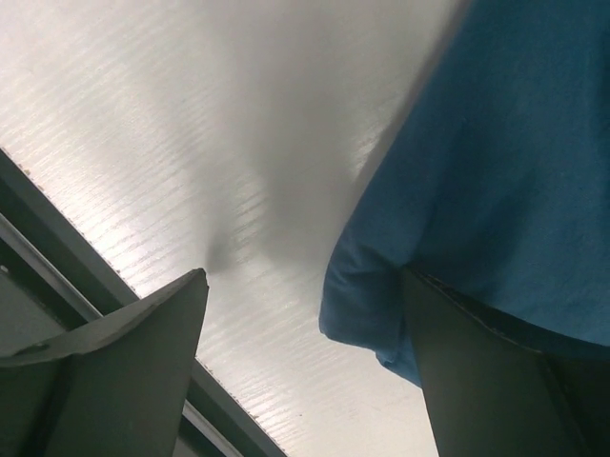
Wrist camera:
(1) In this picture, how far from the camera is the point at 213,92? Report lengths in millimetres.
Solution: 125mm
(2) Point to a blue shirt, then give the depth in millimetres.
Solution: 367,305, 146mm
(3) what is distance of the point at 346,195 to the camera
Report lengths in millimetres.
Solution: 140mm
